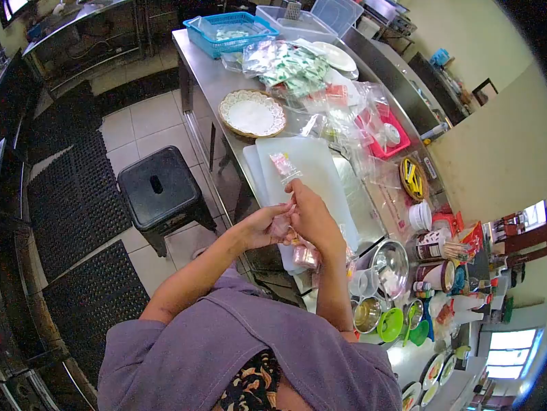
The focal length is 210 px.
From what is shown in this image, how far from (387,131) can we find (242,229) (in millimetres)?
730

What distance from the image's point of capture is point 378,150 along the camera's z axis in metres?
0.695

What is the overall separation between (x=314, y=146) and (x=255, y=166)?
19.3cm

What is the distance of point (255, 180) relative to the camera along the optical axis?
534 millimetres

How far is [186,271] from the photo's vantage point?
315 mm

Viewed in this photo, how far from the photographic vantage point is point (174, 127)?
1.541m

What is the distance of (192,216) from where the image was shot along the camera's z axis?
0.826 metres

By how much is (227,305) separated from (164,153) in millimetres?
770

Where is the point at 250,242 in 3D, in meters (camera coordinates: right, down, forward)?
(-0.039, 0.064, 0.363)

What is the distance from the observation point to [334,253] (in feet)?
1.051

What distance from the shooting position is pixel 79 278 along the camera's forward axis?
3.082 feet

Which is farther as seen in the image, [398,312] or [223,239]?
[398,312]

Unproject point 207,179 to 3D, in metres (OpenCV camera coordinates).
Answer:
(-0.433, -0.173, 1.337)

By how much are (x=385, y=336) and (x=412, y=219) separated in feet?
1.409

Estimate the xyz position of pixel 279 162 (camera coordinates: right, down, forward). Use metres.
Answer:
(0.016, -0.109, 0.535)

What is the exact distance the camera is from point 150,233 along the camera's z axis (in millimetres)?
769

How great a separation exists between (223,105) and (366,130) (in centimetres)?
49.8

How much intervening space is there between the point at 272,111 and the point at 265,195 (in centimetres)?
29.0

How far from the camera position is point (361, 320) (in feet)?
1.721
